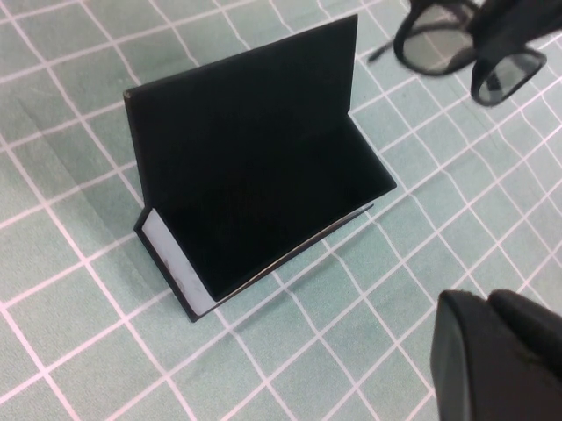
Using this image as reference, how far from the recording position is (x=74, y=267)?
0.29 metres

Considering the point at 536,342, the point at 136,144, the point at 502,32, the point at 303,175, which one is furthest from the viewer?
the point at 303,175

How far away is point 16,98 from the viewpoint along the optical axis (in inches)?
12.52

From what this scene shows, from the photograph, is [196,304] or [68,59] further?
[68,59]

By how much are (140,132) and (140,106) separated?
0.01 m

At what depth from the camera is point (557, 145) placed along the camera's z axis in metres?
0.50

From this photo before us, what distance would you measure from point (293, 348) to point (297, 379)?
1.8 centimetres

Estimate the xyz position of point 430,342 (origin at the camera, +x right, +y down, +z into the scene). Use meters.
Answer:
(0.105, 0.086, 0.366)

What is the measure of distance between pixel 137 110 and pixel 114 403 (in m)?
0.15

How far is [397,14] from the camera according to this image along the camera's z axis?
484 millimetres

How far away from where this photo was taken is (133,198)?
32.2 centimetres

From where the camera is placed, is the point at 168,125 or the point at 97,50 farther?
the point at 97,50

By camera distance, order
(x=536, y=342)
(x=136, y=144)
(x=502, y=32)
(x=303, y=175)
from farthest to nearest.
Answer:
1. (x=303, y=175)
2. (x=502, y=32)
3. (x=136, y=144)
4. (x=536, y=342)

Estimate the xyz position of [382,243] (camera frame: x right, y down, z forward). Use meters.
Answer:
(0.075, 0.018, 0.381)

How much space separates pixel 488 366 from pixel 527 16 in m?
0.25

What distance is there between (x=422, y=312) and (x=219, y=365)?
0.15 meters

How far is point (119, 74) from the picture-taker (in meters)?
0.35

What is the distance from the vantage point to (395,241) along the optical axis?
386 mm

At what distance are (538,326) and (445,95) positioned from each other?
0.41 meters

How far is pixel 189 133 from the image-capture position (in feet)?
0.89

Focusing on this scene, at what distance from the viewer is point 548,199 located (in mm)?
469

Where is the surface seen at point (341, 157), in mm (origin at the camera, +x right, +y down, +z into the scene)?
(42, -40, 350)
